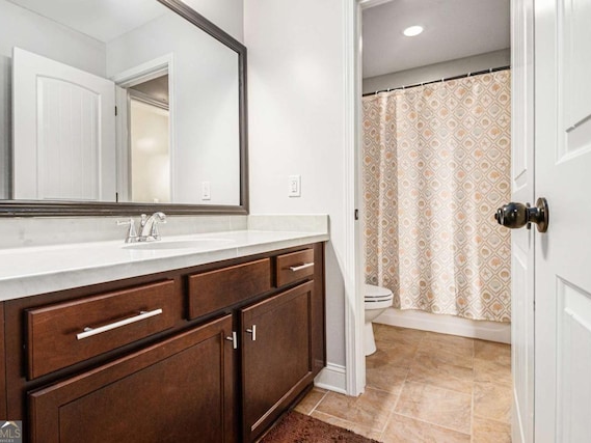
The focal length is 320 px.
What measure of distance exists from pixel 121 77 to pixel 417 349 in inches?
94.2

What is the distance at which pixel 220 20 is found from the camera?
1.84 m

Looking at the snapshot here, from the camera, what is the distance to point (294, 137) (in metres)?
1.84

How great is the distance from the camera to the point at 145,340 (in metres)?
0.81

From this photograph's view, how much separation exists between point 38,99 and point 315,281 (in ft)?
4.39

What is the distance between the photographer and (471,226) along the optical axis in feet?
8.14

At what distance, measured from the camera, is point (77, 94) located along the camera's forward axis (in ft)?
3.92

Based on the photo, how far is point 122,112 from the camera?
1.34 meters

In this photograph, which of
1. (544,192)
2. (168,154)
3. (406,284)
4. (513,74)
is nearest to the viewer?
(544,192)

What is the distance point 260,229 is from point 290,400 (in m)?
0.93

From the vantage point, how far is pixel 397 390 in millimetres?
1743

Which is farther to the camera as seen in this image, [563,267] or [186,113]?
[186,113]

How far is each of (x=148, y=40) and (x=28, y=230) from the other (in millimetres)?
961

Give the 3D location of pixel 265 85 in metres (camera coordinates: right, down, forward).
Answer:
(-0.18, -0.81, 1.93)

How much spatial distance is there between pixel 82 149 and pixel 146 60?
1.75ft

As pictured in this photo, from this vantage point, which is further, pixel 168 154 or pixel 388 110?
pixel 388 110

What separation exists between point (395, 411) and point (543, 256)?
1255 millimetres

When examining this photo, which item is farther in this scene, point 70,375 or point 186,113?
point 186,113

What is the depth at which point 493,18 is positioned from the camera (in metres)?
2.19

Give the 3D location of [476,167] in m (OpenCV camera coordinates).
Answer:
(1.34, -0.40, 2.44)

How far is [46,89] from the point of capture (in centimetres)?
110

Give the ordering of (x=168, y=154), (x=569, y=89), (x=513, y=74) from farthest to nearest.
1. (x=168, y=154)
2. (x=513, y=74)
3. (x=569, y=89)

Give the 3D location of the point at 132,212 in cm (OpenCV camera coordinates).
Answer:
(-69, -4, 136)
